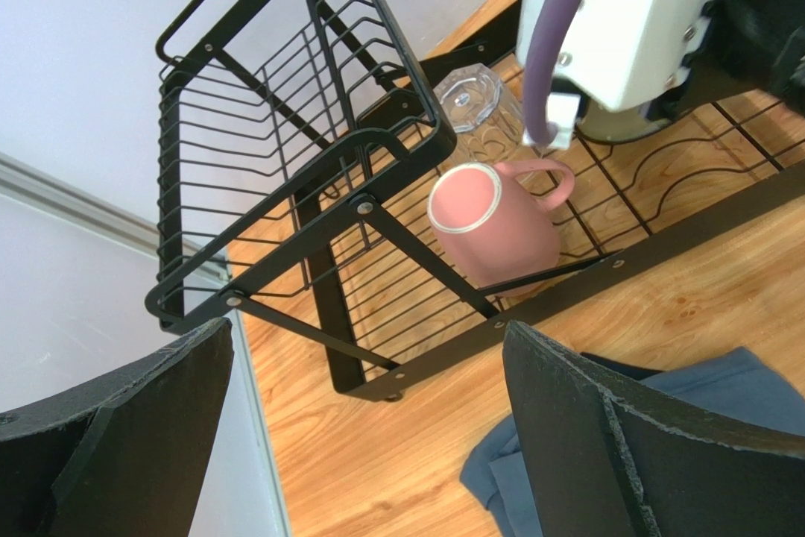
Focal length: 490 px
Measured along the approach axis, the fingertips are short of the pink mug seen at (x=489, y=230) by 16 centimeters.
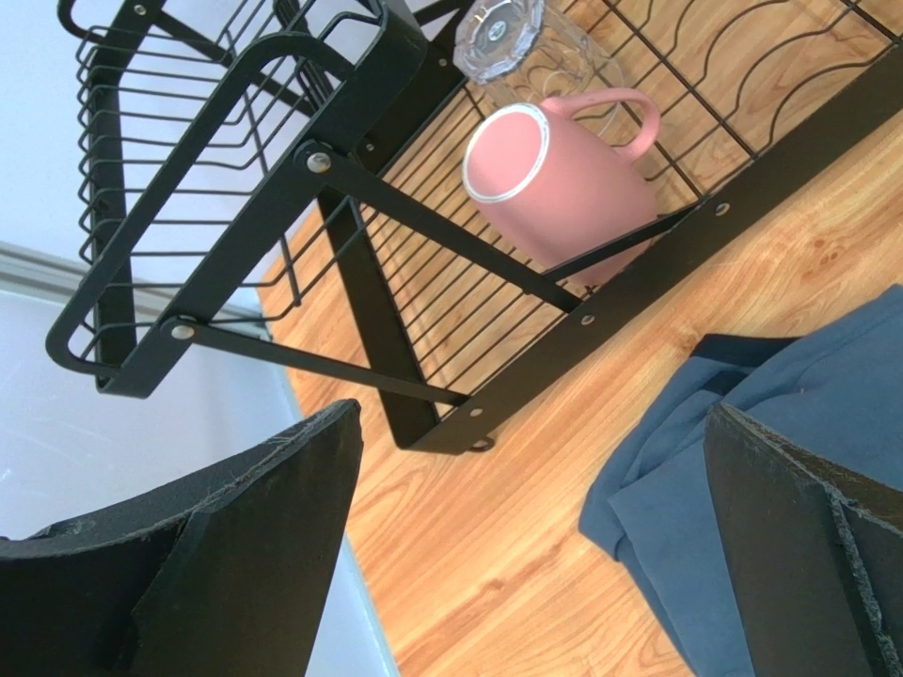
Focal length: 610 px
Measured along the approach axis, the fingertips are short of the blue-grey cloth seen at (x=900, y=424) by 7 centimeters.
